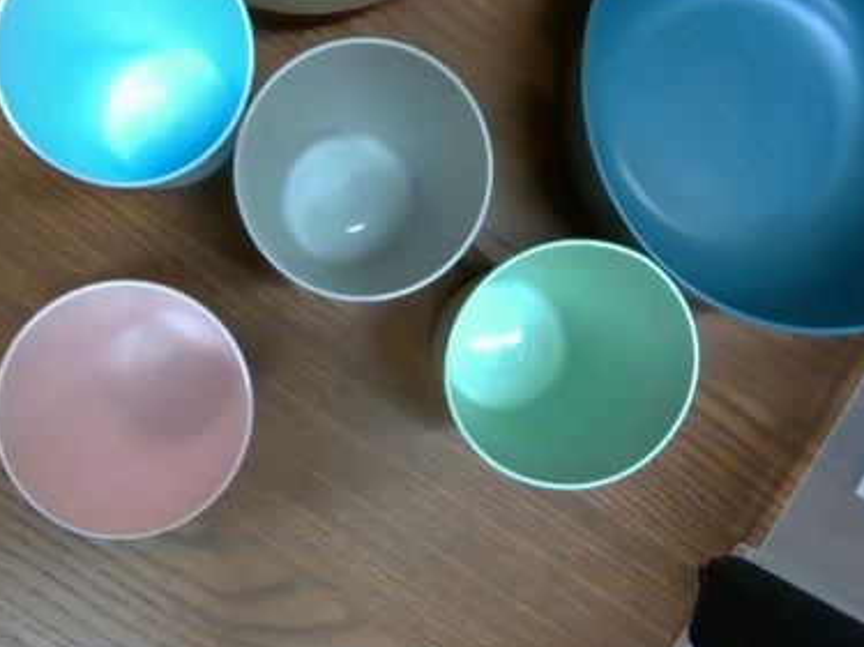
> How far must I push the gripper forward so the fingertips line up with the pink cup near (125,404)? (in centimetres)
17.9 cm.
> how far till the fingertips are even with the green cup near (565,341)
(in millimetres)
200 mm.
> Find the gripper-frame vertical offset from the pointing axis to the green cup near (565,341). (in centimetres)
Down by 7.1 cm.
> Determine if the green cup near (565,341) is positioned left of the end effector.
No.
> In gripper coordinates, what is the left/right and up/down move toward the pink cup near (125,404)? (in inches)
Left by 3.3 in; down by 3.4 in.
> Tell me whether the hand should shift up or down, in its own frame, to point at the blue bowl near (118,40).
Up.
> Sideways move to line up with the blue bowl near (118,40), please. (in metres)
Left by 0.081 m.
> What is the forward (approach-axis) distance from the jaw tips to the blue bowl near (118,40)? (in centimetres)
22.5 cm.
